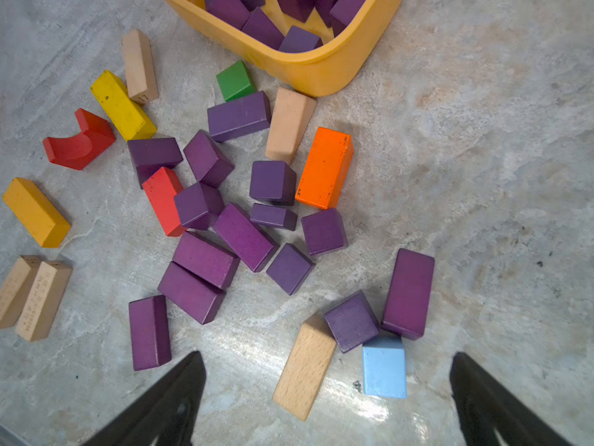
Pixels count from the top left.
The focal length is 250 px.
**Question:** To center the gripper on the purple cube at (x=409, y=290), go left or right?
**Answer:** right

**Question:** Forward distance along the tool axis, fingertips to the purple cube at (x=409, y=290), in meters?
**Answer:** about 0.098 m

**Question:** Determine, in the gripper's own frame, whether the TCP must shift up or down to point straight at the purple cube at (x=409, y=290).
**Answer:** down

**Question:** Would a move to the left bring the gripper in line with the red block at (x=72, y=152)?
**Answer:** yes

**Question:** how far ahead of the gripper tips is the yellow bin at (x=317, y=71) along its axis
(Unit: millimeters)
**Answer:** about 166 mm

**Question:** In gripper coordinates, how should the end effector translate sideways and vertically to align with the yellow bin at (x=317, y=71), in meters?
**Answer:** 0.014 m to the left, then 0.099 m up

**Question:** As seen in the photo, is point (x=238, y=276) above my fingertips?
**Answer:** yes

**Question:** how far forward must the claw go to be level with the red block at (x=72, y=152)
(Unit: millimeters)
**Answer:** about 220 mm

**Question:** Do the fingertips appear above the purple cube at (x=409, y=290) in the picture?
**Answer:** no

